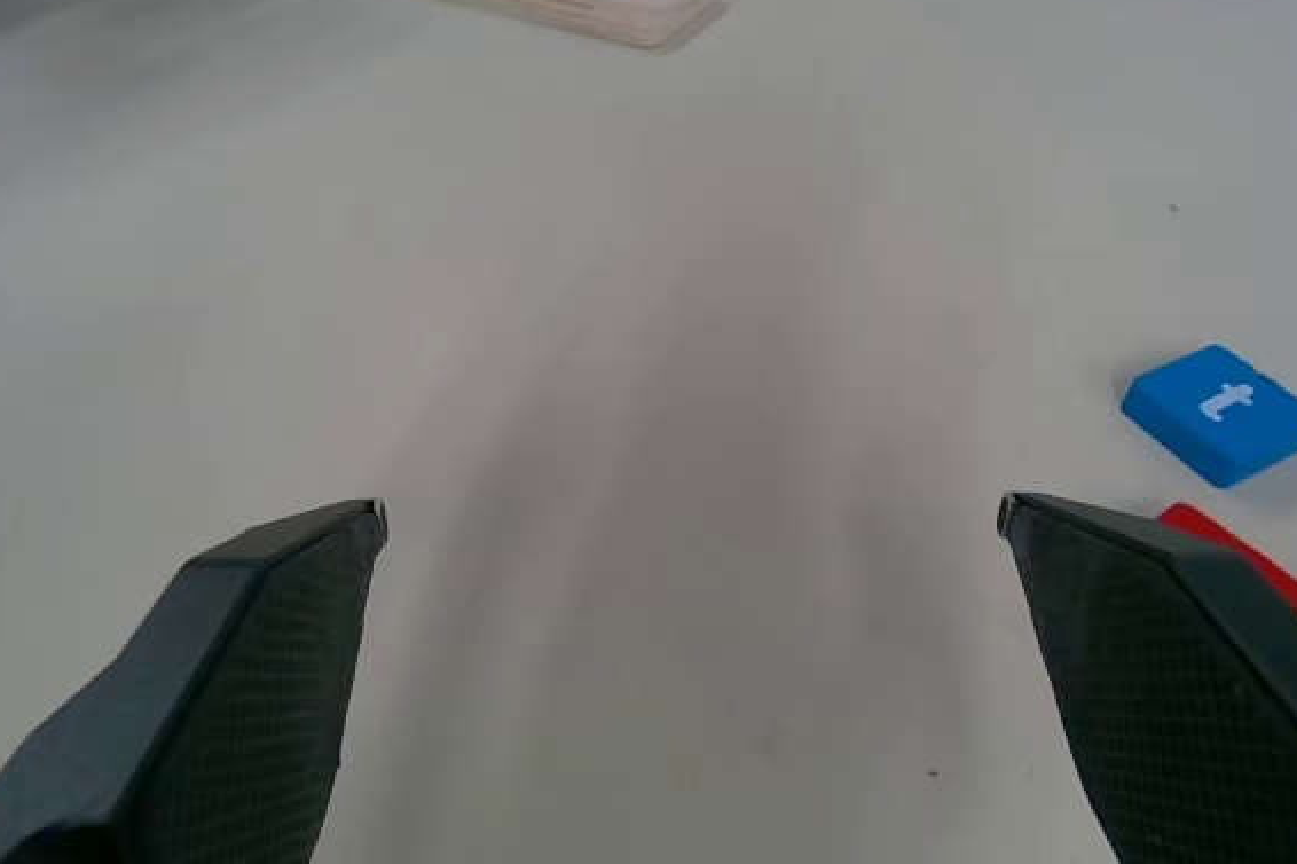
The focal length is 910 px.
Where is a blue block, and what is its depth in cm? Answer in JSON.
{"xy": [1229, 420], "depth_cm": 20.3}
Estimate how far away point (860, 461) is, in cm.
20.4
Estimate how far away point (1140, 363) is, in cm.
22.4
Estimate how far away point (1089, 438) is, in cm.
20.7
